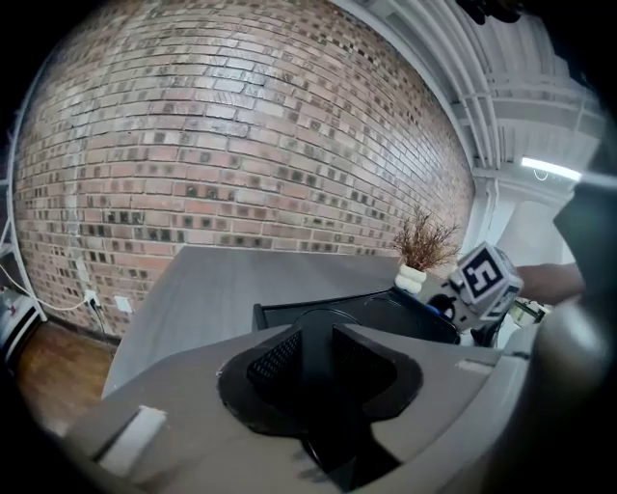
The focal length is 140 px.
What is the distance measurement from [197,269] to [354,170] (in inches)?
30.12

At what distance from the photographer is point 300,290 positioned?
321 mm

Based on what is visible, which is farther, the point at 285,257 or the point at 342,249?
the point at 342,249

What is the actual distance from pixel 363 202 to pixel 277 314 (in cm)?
78.1

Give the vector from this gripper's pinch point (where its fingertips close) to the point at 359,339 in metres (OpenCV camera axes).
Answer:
(0.022, 0.005, -0.028)

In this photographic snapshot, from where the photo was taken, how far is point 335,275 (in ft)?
1.45

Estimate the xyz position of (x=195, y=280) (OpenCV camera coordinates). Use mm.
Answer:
(-241, 66, 249)

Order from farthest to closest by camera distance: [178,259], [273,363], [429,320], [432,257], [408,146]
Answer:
[408,146], [432,257], [178,259], [429,320], [273,363]

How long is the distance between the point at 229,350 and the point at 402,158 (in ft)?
3.82

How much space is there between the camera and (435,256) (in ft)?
1.17

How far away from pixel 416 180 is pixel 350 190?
0.67 meters

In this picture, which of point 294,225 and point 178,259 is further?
point 294,225

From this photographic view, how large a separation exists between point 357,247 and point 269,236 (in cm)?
52.0

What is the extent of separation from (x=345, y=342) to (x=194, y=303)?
0.807ft

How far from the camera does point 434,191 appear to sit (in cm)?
107.5

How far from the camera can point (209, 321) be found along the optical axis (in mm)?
176

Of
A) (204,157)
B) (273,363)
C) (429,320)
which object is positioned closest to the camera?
(273,363)

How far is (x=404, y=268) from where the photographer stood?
1.414ft

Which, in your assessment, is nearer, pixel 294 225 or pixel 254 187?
pixel 254 187

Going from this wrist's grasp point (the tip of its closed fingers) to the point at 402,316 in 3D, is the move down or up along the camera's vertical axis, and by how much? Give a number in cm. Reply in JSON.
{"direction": "down", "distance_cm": 3.5}

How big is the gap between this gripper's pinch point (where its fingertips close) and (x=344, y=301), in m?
0.06

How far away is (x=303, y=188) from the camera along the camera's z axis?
1.984 ft

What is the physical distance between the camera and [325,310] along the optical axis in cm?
14.9

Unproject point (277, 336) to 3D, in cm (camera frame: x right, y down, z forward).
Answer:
(-2.4, 5.9, 8.8)

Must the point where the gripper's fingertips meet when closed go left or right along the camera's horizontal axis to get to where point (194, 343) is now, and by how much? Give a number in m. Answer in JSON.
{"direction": "left", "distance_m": 0.159}

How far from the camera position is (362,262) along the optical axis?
2.068ft

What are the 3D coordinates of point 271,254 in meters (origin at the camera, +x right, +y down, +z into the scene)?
(-0.140, 0.020, 0.487)
